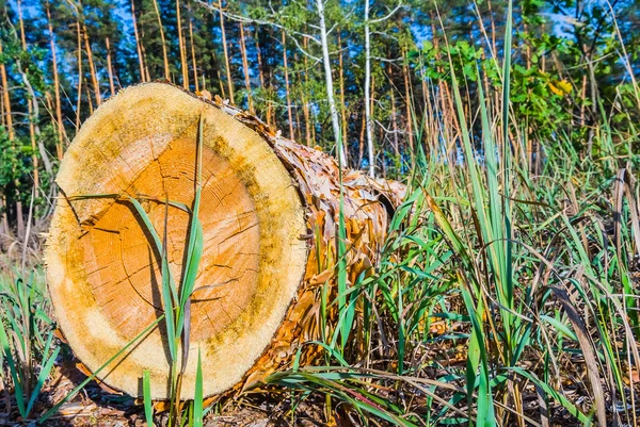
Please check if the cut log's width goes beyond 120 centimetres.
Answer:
no
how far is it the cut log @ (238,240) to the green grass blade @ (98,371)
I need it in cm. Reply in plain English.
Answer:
I'd say 29.7 centimetres.
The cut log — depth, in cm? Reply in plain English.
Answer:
Close to 102.5 centimetres.
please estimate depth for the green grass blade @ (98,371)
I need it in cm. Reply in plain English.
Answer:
83.0 centimetres or so.
